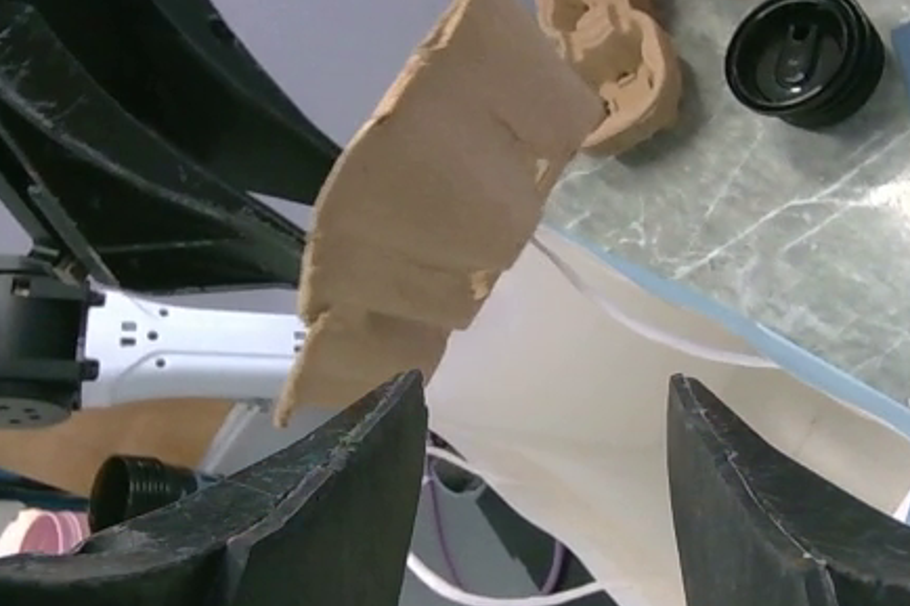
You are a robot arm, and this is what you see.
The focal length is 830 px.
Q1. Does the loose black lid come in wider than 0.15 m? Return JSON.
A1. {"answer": false}

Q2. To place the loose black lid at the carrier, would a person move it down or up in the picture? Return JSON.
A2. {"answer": "down"}

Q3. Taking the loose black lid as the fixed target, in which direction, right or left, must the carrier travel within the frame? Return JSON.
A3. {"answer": "right"}

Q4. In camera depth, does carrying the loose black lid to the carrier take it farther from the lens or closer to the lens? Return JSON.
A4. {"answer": "closer"}

